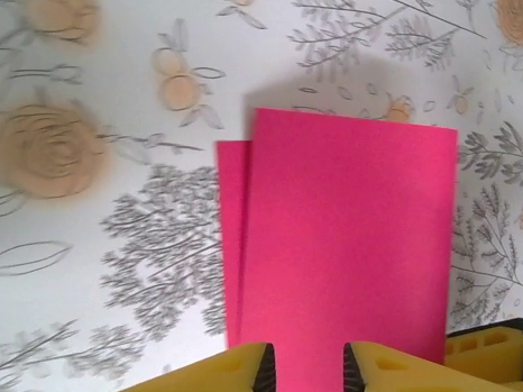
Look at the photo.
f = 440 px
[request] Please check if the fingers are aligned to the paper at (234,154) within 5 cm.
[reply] yes
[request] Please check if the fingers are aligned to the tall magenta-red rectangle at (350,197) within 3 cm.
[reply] yes
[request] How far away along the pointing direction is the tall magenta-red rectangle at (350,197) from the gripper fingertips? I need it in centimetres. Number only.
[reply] 7.7
